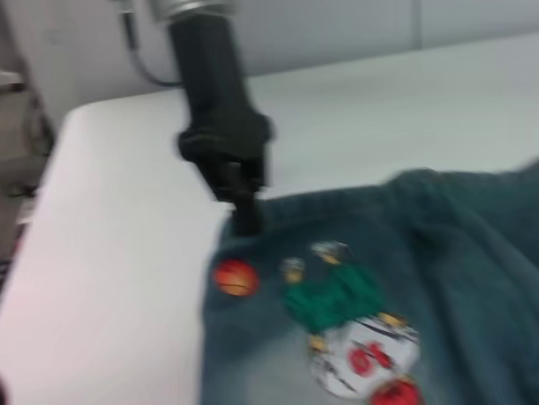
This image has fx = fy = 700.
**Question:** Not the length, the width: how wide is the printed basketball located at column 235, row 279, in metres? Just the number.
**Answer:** 0.027

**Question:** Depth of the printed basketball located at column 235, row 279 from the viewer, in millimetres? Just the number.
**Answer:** 425

